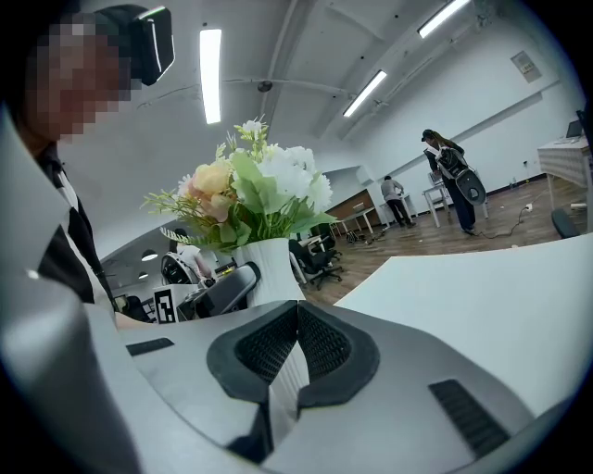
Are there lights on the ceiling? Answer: Yes, long bright lights are on overhead.
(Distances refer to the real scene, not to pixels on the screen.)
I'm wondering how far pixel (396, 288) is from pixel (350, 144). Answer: 4.44 metres
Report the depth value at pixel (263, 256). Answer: 0.16 metres
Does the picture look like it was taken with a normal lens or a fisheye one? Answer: A fisheye lens, with dark rounded corners
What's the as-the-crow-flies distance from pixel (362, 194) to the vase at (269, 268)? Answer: 4.58 metres
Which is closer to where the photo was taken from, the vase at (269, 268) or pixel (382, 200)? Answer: the vase at (269, 268)
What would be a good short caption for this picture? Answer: Gripper at work in a busy room
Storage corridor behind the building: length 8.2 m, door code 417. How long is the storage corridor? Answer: 8.2 m
